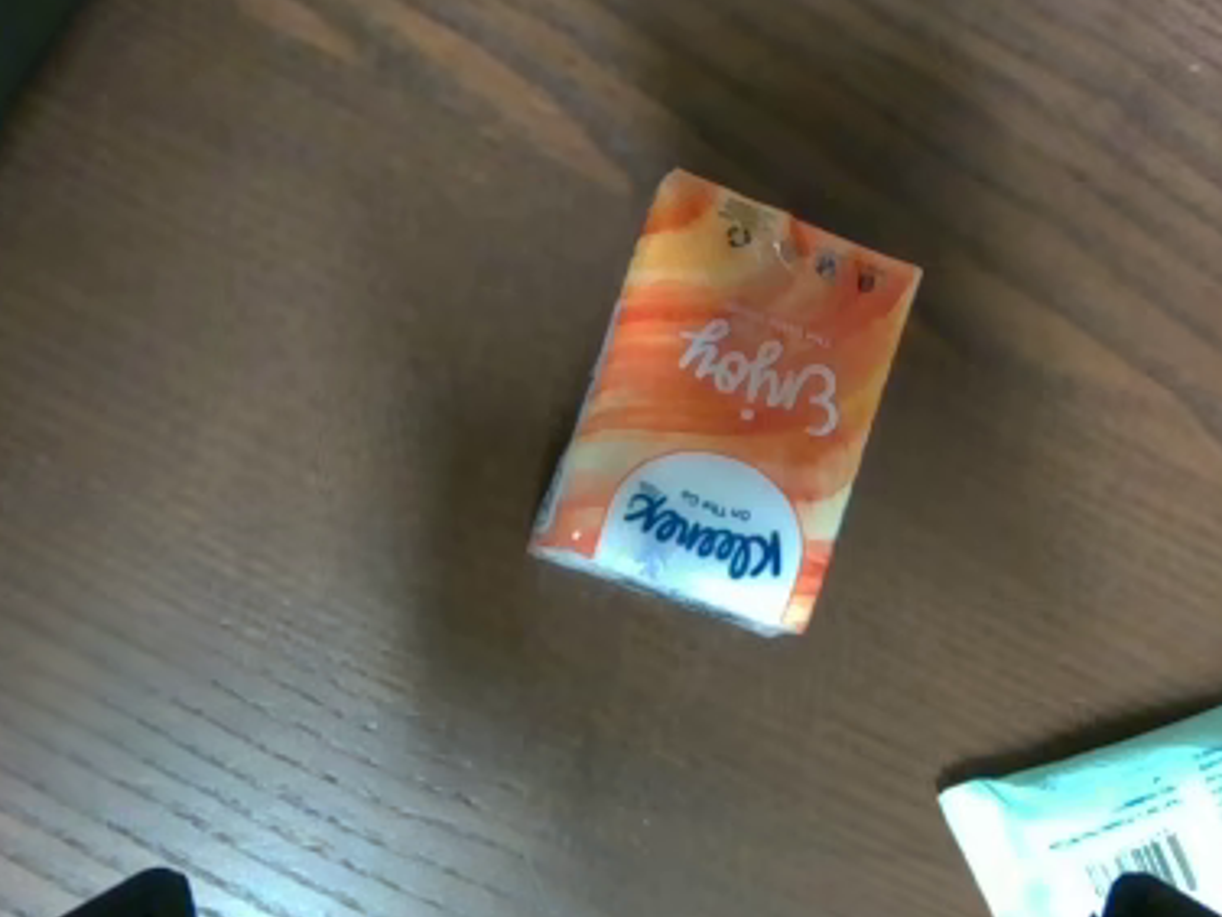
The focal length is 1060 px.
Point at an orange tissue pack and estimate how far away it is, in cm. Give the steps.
Pixel: (697, 499)
Edge pixels: (665, 592), (799, 222)
Apparent size = √((799 - 665)² + (592 - 222)²) = 394 px
Actual size ≈ 7.3 cm
Distance from the camera = focal length · actual size / apparent size = 1060 · 7.3 / 394 = 19.6 cm
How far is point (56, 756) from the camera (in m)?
0.200
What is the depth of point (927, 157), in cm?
23.1
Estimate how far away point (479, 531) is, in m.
0.213
